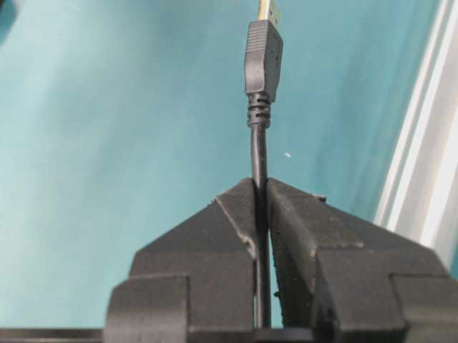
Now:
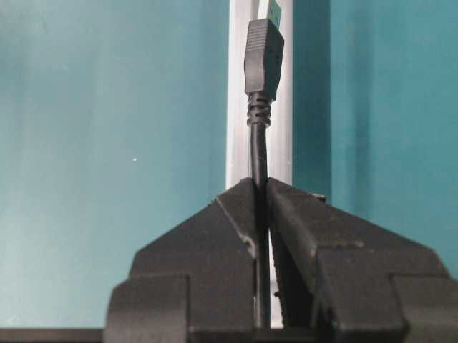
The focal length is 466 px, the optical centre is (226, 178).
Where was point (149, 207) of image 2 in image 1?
hidden
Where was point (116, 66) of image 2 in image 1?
[293, 55]
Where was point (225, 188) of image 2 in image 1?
[374, 213]
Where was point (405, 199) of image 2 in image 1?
out of view
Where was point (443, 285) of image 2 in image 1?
on the gripper
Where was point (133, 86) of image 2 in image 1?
[306, 81]
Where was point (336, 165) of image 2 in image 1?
out of view
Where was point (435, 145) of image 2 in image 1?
out of view
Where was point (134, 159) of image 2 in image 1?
[287, 154]
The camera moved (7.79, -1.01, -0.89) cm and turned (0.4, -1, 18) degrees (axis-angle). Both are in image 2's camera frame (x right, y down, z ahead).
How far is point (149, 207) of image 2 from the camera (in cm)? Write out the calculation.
Same point in image 1: hidden, so can't triangulate
Estimated depth ~ 23.8 cm
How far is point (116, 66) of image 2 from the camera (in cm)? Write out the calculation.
Same point in image 1: (293, 55)
Lens distortion: small
With the camera's turn undone = (293, 55) rotated by (-0.4, 1, -18) degrees = (260, 42)
Parallax in x = 260 - 116 = 144 px
Pixels from centre = 260 - 226 = 34 px
Depth = (focal length * move right - pixels from centre * move ahead) / parallax = (466 * 7.79 - 34 * (-0.89)) / 144 = (3630.14 - (-30.26)) / 144 = 3660.4 / 144 = 25.4 cm
